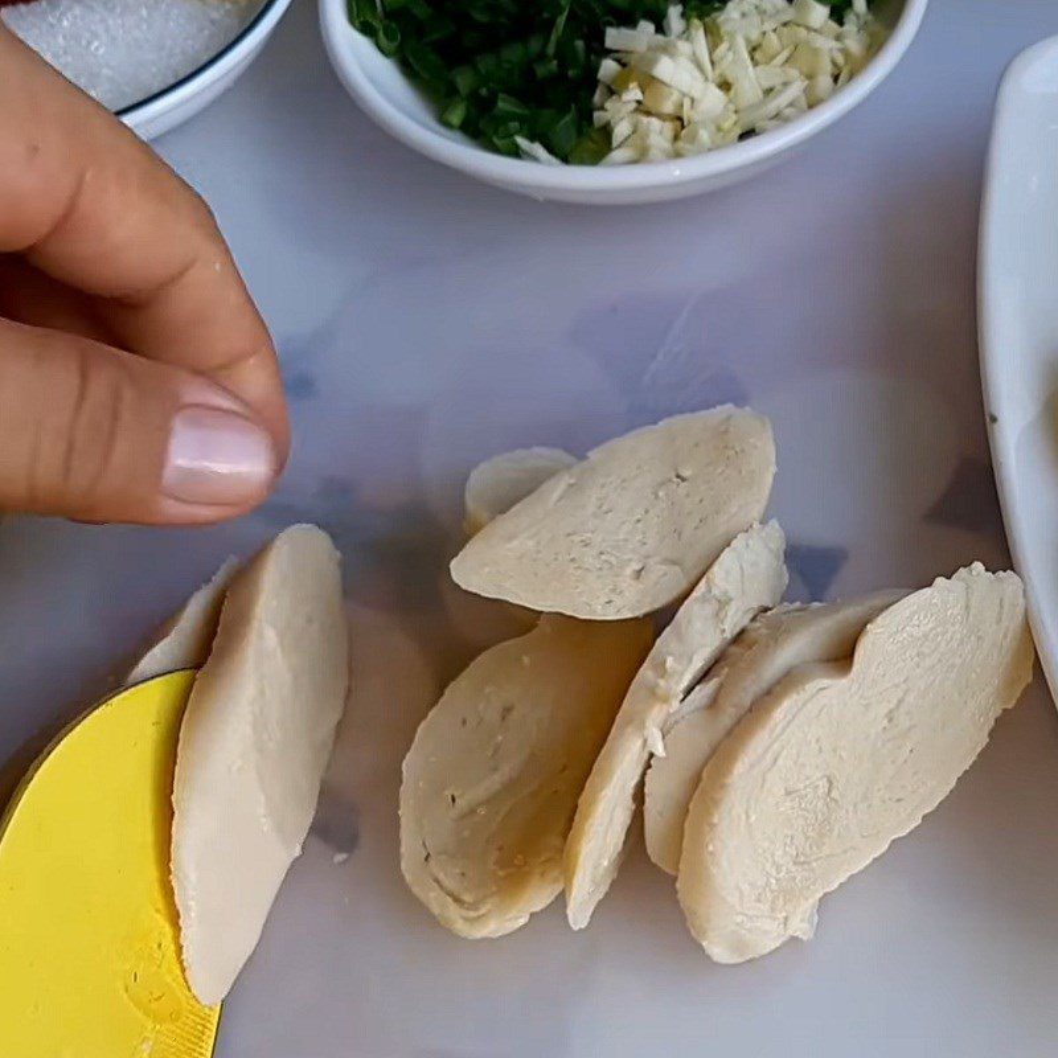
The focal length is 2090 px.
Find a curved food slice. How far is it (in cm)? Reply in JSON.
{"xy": [255, 751], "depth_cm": 30.3}
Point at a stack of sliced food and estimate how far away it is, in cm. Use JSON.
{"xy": [685, 697], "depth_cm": 28.8}
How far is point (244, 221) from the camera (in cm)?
38.5
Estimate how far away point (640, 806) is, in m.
0.296
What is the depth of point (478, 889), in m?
0.301
